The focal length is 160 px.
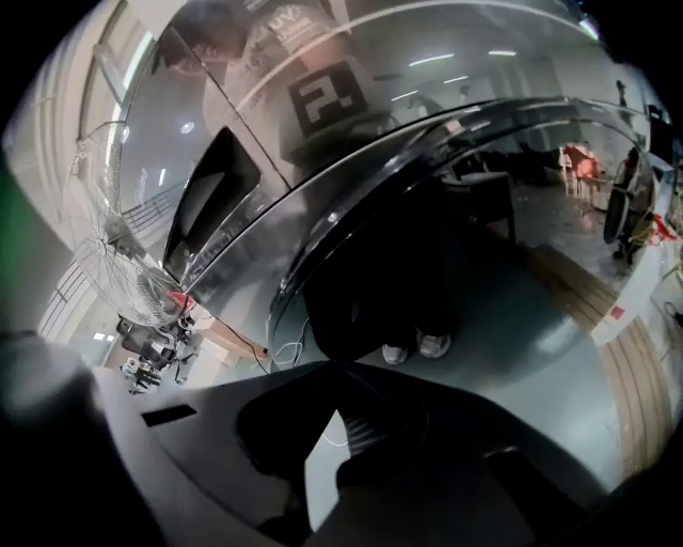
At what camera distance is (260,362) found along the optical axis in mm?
1004

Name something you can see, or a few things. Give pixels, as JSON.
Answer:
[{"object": "washing machine door", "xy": [312, 212]}]

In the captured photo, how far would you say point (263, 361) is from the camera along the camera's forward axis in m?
1.000

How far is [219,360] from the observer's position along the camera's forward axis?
1.326 meters

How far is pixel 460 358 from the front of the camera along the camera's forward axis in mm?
261

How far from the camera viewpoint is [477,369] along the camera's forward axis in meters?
0.240

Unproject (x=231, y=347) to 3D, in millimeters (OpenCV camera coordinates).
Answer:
(-772, 489, 948)

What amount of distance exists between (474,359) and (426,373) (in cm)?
10.2

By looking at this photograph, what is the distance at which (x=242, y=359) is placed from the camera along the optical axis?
1.150m

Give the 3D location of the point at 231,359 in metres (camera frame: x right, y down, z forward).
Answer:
(-1.028, 0.760, 1.235)

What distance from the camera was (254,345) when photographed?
0.951 m

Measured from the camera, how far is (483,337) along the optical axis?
245mm
